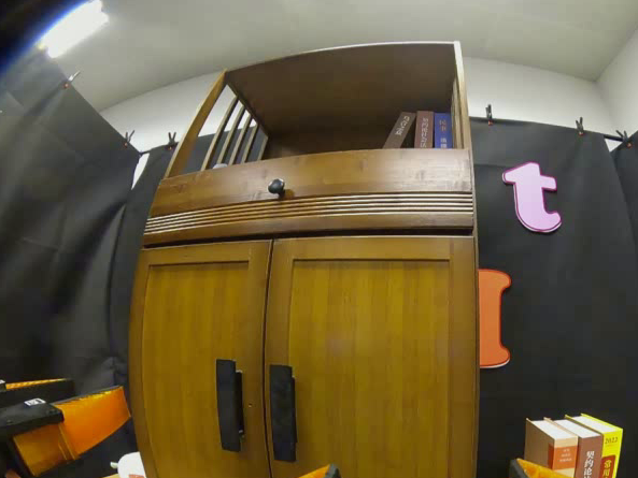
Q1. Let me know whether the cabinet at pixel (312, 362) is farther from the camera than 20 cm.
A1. yes

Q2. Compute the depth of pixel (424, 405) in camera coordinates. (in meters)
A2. roughly 0.368 m

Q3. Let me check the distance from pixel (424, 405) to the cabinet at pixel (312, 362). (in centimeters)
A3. roughly 16.4 cm

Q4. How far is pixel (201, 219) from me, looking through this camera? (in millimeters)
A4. roughly 584 mm

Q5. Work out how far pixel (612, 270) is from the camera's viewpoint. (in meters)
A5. roughly 0.774 m

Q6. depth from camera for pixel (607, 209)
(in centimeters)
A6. roughly 85.7 cm

